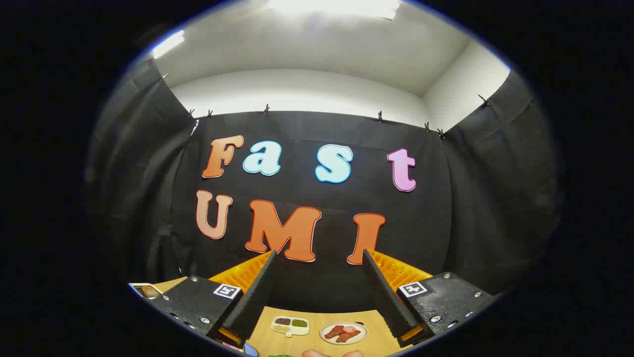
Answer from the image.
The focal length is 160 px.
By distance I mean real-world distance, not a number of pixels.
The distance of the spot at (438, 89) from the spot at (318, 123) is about 210.8 centimeters.
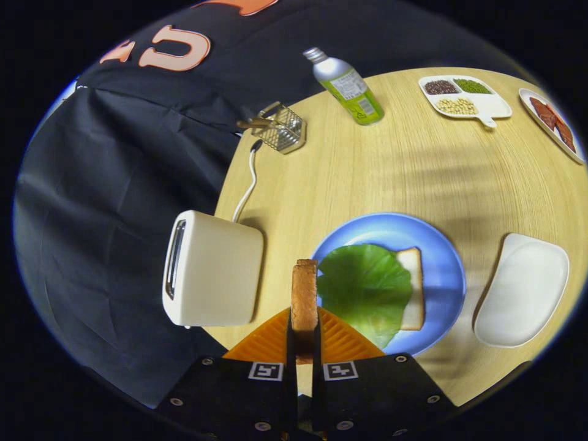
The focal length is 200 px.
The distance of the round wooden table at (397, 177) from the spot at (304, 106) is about 40.6 centimeters.
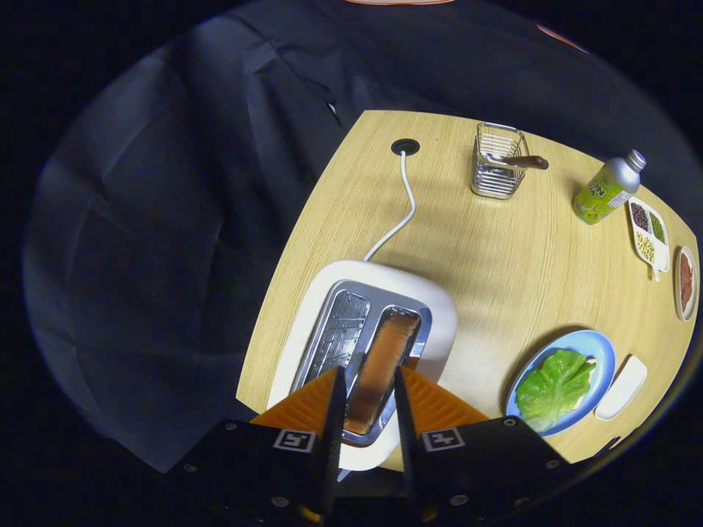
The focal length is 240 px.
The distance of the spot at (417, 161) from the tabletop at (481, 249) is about 22.9 centimeters.
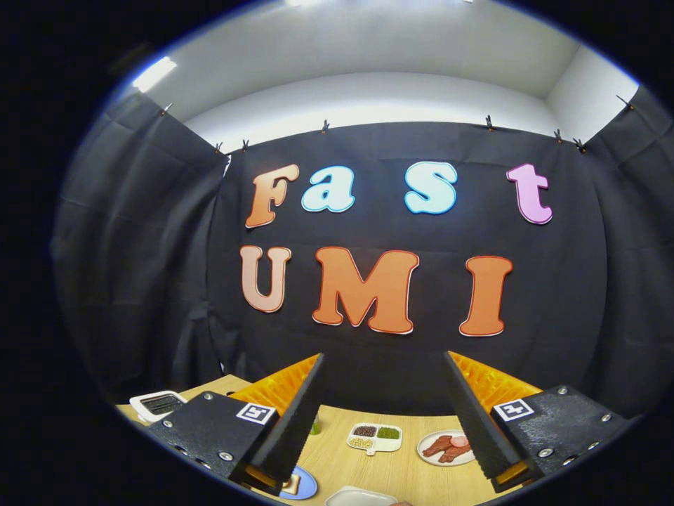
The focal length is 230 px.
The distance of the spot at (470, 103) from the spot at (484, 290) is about 141.0 centimeters.
